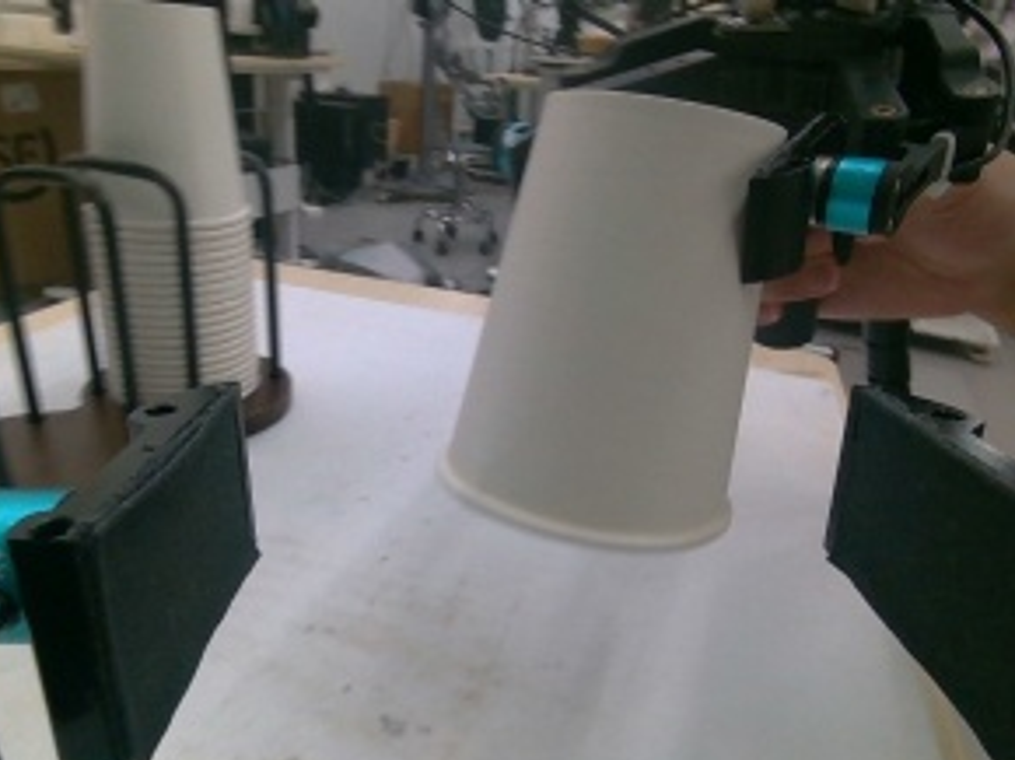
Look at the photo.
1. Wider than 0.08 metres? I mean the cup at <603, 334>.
No
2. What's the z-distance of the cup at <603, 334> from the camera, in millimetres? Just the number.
160
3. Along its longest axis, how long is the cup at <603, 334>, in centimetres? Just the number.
9.2
